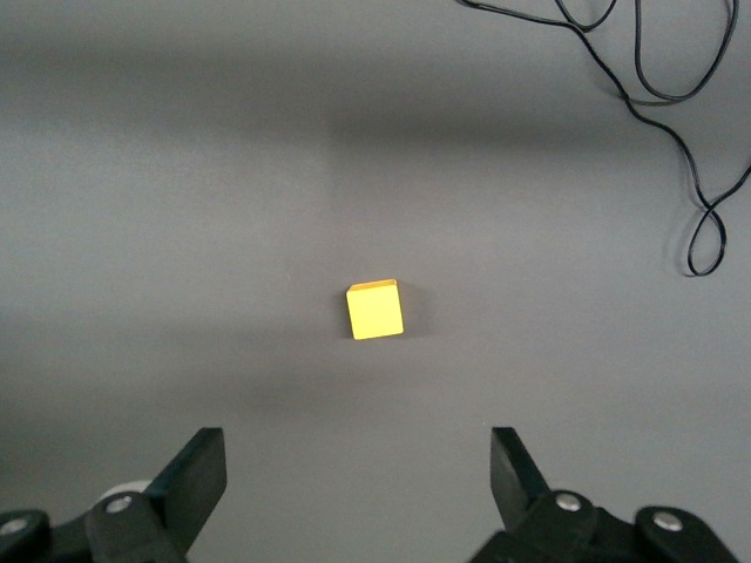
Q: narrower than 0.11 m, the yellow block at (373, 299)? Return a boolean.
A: true
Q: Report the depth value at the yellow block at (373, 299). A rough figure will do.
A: 0.45 m
